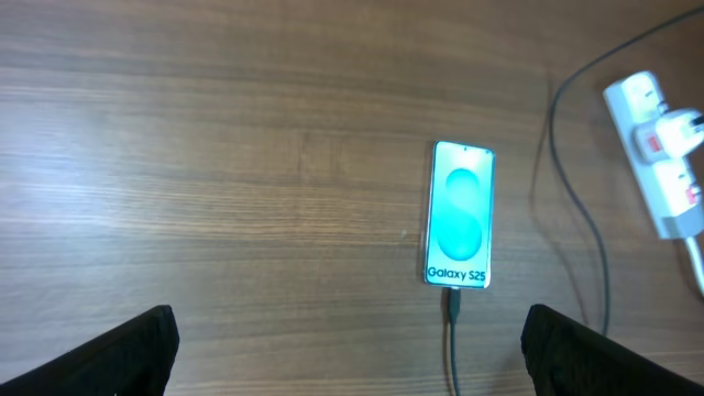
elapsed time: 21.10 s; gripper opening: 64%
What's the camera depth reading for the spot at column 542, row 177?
40.7 cm
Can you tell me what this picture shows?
A wooden surface seen from above, with a phone-like device with a bright blue front attached to a dark cable, a white power strip and another dark cable to the right, and two black gripper fingers at the bottom edge.
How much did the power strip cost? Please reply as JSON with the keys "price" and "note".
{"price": null, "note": "The price can't be told from the photo."}
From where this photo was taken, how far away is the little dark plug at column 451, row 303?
35.7 cm
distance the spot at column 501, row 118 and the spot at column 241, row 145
28.3 cm
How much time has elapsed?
21.10 s
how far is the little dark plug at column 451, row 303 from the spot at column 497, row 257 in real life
7.3 cm
